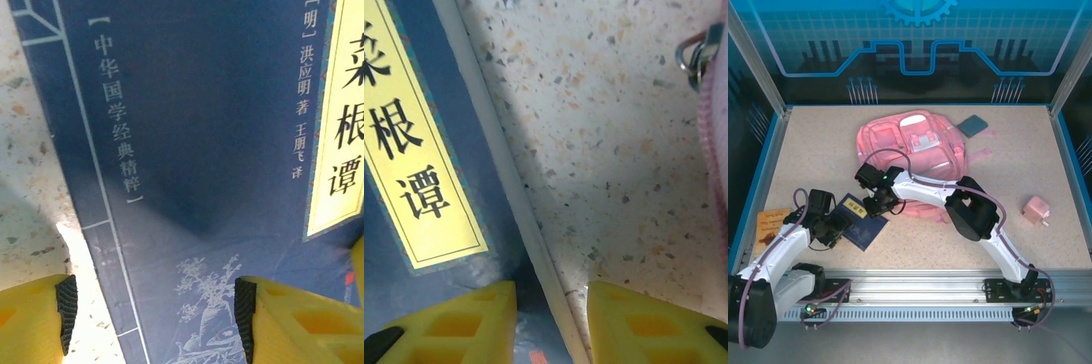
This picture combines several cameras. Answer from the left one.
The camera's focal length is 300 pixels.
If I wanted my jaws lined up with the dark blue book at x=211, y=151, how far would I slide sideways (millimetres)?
From here, 17 millimetres to the right.

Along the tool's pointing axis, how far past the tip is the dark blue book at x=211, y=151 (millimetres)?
Something like 17 millimetres.

